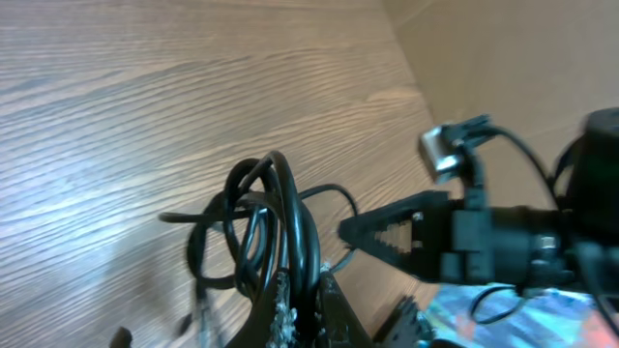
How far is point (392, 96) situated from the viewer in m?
0.732

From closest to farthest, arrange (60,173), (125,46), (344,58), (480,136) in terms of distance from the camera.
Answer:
(480,136), (60,173), (125,46), (344,58)

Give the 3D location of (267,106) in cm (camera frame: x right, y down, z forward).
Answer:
(-6.6, -10.4, 48.5)

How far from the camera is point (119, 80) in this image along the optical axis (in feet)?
1.166

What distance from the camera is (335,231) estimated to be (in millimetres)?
508

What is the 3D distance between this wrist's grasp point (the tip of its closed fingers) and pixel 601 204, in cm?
19.9

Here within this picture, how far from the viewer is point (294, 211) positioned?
95 mm

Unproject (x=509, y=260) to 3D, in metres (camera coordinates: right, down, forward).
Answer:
(0.134, 0.058, 0.210)

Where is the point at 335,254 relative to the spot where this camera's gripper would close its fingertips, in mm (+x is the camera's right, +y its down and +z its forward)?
(40, 93, 400)

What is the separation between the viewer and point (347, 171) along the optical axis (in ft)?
1.859

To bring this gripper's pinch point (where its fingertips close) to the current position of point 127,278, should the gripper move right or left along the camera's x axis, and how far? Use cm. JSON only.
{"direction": "left", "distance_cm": 18.2}

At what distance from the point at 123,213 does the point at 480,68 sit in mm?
764

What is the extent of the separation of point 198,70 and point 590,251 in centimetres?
44.3

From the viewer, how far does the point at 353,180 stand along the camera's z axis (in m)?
0.570

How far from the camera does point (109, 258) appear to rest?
1.007 feet

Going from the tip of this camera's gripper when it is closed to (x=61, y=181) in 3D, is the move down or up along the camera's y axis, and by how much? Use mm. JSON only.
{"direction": "up", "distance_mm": 27}

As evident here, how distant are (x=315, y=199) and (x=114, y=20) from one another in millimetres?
352

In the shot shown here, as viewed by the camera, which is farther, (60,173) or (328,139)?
(328,139)

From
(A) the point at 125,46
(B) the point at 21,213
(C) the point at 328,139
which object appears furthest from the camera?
(C) the point at 328,139

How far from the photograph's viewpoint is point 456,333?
1.032 m

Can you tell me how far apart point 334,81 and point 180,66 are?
0.296 m

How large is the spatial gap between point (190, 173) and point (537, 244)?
1.138 ft

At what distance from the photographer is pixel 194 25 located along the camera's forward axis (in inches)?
17.26

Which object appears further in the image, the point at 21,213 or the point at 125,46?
the point at 125,46

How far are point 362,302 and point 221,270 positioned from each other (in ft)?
0.818

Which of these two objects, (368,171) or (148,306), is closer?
(148,306)

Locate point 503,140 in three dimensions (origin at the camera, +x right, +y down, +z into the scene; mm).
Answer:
(458, -80, 741)
